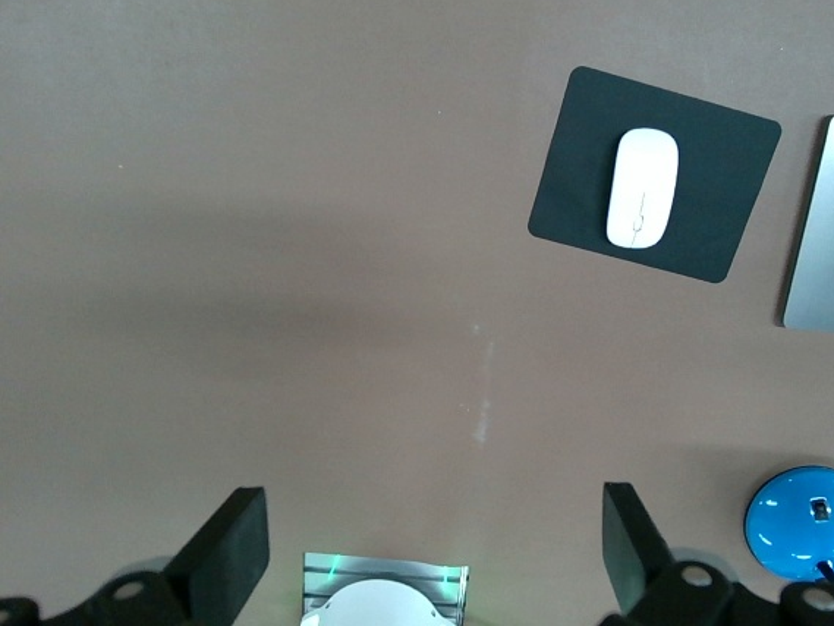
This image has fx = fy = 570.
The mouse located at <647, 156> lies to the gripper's right.
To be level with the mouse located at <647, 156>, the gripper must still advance 14.6 in.
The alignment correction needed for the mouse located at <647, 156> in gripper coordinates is 6.6 in right and 5.7 in up.
